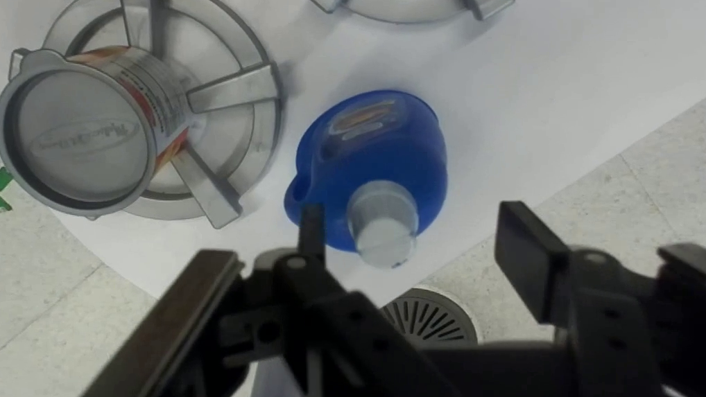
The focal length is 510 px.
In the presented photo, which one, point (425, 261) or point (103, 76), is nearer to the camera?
point (103, 76)

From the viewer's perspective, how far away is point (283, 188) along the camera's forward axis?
293mm

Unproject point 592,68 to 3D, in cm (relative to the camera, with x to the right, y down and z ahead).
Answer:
(12.0, -6.6, 26.1)

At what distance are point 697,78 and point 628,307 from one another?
0.220 meters

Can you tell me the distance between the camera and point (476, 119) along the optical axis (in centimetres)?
27.3

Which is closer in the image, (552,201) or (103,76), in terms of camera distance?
(103,76)

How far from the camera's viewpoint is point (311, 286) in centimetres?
10.8

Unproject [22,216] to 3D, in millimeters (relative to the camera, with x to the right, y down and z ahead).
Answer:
(-533, 29, 796)

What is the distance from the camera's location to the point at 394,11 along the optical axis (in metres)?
0.245

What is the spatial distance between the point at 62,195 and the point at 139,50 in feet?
0.251

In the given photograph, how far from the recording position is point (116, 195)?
21.8cm

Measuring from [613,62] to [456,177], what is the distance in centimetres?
9.6

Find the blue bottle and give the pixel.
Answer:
[397, 144]

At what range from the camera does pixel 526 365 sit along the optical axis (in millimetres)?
92

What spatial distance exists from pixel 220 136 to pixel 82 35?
8.8 centimetres

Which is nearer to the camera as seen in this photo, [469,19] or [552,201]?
[469,19]

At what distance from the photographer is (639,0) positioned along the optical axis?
248 mm

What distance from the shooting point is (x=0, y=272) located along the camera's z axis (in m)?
0.843
